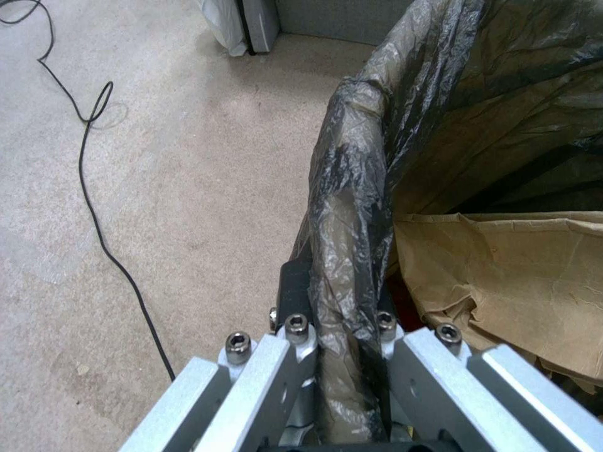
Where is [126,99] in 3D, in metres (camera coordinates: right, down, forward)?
(-0.455, -0.256, 0.802)

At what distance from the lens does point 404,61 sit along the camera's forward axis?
156 mm

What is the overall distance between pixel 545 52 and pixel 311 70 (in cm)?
63.3

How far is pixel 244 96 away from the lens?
748 millimetres

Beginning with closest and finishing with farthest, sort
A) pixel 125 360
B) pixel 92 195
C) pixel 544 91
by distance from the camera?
pixel 544 91, pixel 125 360, pixel 92 195

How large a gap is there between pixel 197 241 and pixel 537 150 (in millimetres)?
512

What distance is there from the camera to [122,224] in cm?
61.4

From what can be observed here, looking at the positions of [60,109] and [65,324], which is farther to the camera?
[60,109]

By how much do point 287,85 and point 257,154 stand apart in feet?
0.593

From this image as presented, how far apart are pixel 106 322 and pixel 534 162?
60.7cm

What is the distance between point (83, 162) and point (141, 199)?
204 millimetres

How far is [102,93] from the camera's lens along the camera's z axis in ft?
2.726

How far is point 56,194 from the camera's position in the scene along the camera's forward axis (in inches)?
26.61

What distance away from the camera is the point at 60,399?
18.85 inches

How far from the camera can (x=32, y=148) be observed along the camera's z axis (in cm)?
75.8

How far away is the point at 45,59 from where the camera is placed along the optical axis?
3.115 feet

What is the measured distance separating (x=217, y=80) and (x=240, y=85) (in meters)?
0.073

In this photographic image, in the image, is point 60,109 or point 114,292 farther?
point 60,109

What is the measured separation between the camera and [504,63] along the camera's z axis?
0.595 feet

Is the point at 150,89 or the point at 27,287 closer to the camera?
the point at 27,287

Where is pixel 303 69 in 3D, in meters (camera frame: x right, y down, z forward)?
(0.010, -0.299, 0.765)

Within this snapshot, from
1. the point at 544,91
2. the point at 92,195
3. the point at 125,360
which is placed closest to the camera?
the point at 544,91

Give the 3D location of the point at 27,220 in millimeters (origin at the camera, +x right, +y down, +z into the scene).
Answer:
(-587, -15, 656)
